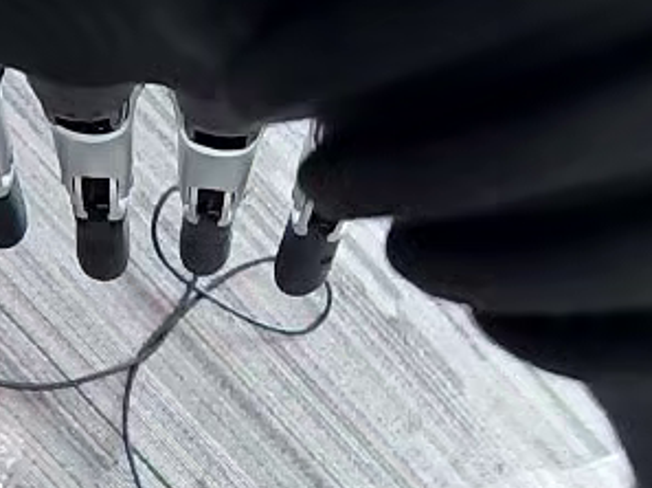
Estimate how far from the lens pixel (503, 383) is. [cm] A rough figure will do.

80 centimetres

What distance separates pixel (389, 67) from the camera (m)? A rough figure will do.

0.09 metres

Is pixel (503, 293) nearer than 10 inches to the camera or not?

Yes

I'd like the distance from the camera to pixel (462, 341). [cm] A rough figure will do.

79 centimetres

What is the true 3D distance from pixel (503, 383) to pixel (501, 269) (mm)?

734 millimetres

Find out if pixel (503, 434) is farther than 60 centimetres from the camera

Yes

